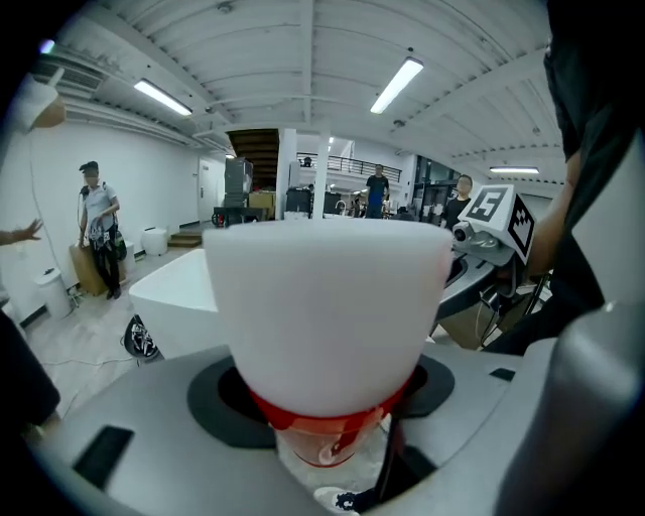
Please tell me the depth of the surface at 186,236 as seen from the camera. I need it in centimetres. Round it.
294
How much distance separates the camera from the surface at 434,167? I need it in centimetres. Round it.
598
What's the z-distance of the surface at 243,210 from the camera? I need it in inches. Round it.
111
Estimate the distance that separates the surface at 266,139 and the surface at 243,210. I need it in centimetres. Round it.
201
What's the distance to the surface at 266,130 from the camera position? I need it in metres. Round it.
2.86
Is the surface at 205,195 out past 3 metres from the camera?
yes
